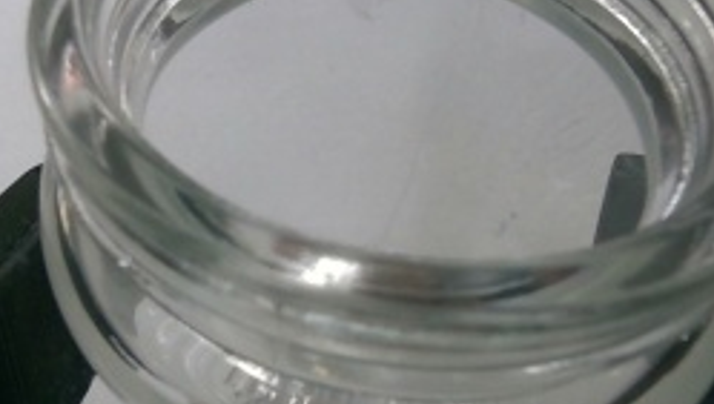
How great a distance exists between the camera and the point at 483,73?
0.264 meters

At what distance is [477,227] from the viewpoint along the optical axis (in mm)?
228

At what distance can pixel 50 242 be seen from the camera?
0.078m

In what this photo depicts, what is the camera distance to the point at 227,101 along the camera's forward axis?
0.840 ft

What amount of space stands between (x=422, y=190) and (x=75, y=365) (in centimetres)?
16.9

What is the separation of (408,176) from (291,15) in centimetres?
10.5

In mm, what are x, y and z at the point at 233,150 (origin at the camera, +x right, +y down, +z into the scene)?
(-48, -20, 240)

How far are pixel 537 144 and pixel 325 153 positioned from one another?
8.1 cm

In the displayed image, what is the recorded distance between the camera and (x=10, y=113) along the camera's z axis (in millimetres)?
238

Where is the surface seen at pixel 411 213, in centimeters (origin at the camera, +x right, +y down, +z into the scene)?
(2.0, 0.5, 23.1)

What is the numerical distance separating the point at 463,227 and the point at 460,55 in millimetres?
84

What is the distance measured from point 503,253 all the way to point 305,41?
132 mm

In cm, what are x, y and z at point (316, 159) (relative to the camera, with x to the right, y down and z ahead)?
(-1.6, -1.6, 24.2)

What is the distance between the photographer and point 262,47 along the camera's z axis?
279 mm

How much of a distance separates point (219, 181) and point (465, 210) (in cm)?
9.2

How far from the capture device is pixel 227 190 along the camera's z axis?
227mm

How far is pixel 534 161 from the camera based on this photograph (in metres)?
0.238

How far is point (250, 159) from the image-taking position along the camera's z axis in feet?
0.781
